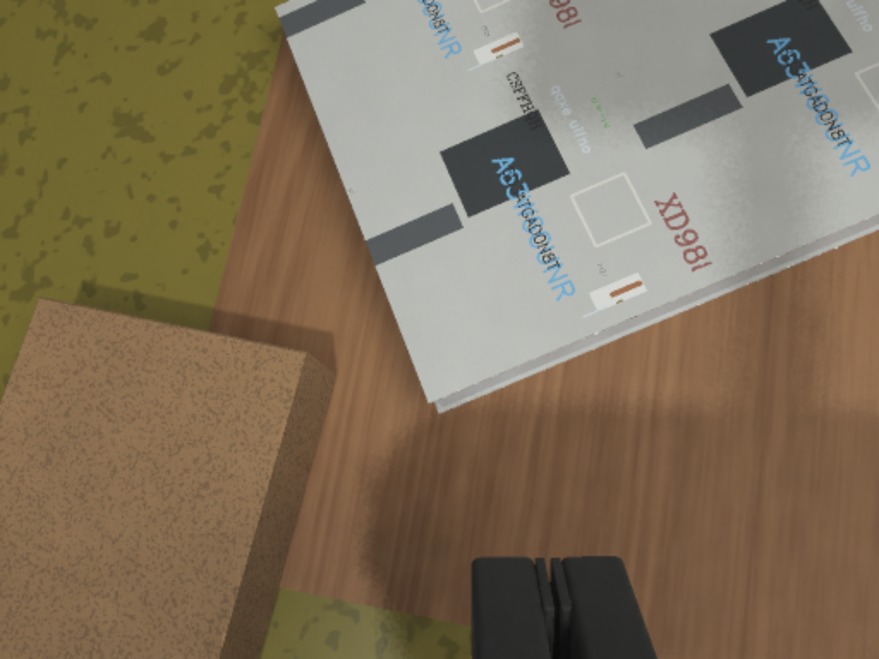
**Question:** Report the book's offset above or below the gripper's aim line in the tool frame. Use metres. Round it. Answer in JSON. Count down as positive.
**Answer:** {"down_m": -0.07}

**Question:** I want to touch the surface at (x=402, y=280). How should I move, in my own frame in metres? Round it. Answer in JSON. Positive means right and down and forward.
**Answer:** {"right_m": -0.03, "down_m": -0.03, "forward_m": 0.14}

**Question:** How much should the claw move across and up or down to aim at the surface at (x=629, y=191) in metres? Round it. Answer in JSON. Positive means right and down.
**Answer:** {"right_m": 0.04, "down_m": -0.06}

